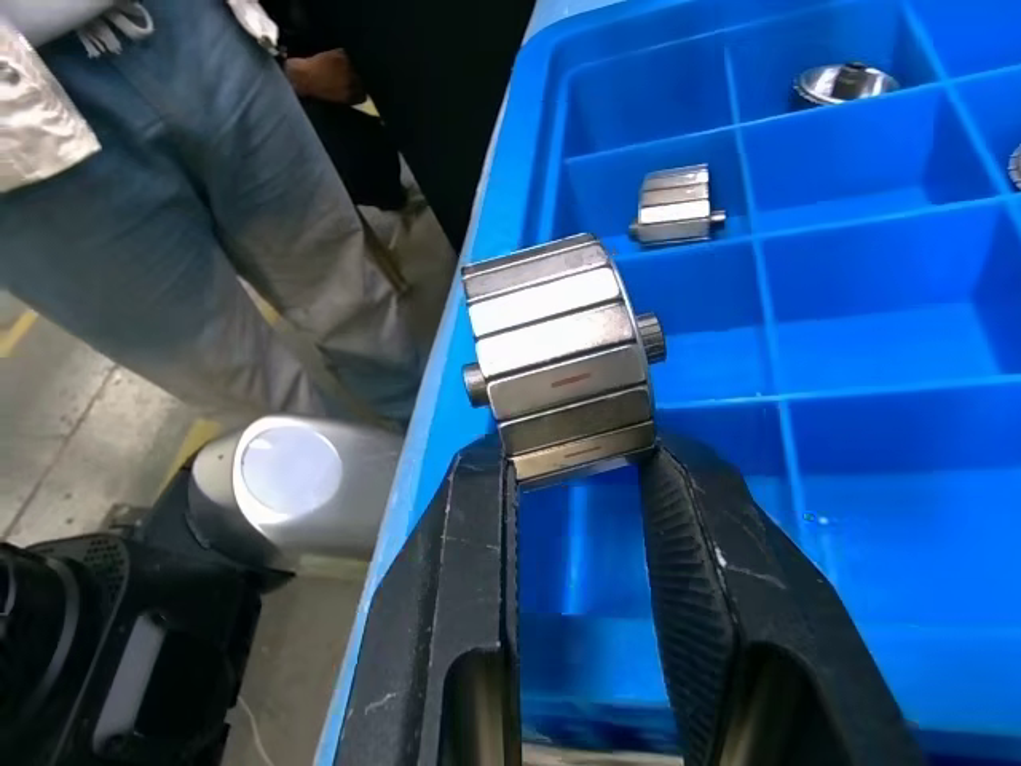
Of left or right, which half of the picture contains the blue tray seen at x=846, y=323?
Answer:
right
Suppose you stand behind the camera facing the same way. Which shoulder, left or right, is the blue tray seen at x=846, y=323 closer to?
Answer:
right
